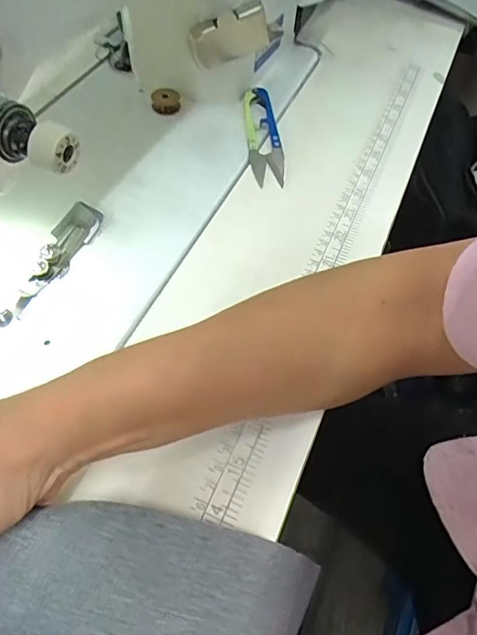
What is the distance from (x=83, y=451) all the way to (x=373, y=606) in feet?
2.790

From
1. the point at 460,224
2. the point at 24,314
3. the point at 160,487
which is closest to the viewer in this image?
the point at 160,487

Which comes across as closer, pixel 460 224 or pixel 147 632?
pixel 147 632

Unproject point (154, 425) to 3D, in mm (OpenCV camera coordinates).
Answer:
(-36, 47, 218)

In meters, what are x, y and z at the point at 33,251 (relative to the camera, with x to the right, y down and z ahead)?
(-0.133, -0.043, 0.324)

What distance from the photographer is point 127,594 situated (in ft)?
0.673

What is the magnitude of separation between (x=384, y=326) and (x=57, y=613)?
0.601 feet

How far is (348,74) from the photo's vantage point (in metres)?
0.456

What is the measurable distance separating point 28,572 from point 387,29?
0.559 metres

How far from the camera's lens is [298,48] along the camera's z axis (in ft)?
1.615

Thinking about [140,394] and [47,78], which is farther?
[47,78]

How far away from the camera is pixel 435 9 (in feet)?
1.755

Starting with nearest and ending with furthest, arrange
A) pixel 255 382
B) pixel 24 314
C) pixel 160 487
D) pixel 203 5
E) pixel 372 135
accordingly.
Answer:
pixel 255 382 < pixel 160 487 < pixel 24 314 < pixel 203 5 < pixel 372 135

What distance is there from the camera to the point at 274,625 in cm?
22.6

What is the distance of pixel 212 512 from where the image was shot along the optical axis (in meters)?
0.244

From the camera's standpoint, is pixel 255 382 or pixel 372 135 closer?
pixel 255 382

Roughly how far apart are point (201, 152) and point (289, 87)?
12.6 centimetres

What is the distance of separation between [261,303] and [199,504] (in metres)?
0.103

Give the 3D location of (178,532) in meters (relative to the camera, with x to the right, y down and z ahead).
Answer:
(-0.027, 0.097, 0.227)

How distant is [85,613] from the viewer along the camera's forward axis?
19.9 cm

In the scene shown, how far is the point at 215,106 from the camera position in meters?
0.419

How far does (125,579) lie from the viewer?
20.7 centimetres

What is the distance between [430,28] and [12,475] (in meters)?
0.584
